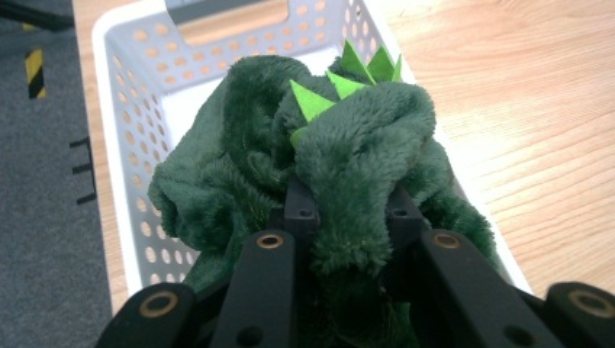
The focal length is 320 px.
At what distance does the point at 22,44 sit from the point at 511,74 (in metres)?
1.354

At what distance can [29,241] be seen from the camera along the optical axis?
2.696ft

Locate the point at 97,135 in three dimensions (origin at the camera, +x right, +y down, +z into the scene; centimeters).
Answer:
(-16.9, -3.1, 25.2)

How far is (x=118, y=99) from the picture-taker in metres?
0.184

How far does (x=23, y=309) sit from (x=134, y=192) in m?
0.920

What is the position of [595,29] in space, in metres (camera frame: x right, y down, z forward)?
(0.256, -0.129, 0.280)

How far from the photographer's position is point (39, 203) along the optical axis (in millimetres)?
851

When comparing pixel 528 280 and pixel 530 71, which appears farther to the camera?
pixel 530 71

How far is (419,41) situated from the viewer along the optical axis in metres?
0.278

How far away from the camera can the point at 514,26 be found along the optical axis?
0.924 ft

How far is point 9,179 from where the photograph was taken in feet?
2.860

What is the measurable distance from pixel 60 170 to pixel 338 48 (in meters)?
0.951

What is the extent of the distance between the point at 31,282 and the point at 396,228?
1051mm

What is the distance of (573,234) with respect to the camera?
224 mm

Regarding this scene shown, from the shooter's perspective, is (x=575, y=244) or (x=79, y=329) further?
(x=79, y=329)

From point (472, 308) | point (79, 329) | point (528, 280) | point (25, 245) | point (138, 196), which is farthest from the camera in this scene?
point (25, 245)

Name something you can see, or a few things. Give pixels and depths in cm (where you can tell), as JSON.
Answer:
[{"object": "white perforated plastic basket", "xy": [124, 138], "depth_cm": 17.6}, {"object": "dark green plush toy", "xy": [327, 152]}, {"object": "grey floor", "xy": [44, 218], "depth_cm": 83.8}]

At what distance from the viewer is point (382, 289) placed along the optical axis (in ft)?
0.259
